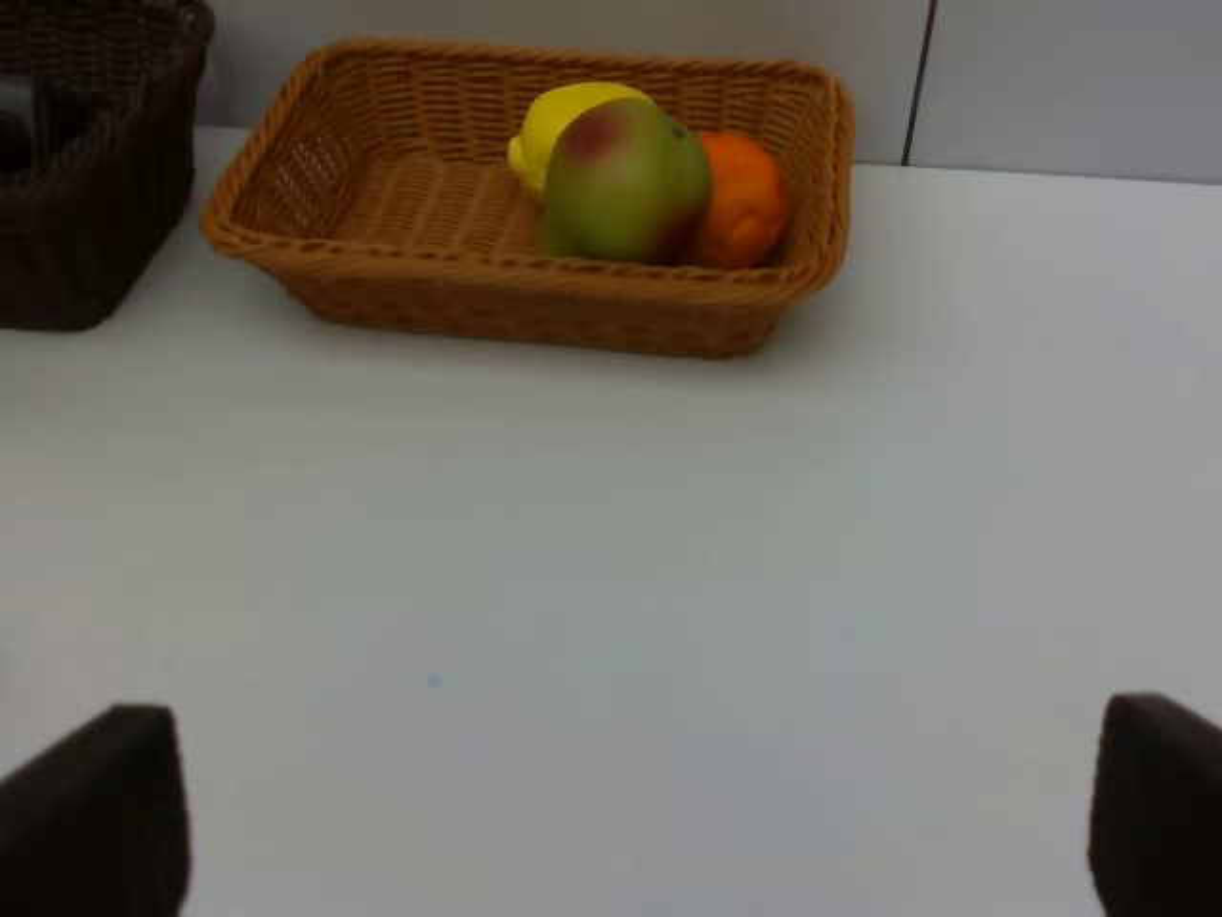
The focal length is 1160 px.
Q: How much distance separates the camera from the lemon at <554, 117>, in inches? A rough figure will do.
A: 24 in
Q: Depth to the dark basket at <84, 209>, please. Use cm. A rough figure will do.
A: 55 cm
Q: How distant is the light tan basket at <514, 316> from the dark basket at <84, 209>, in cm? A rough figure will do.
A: 21 cm
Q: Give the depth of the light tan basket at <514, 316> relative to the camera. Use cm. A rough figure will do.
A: 56 cm
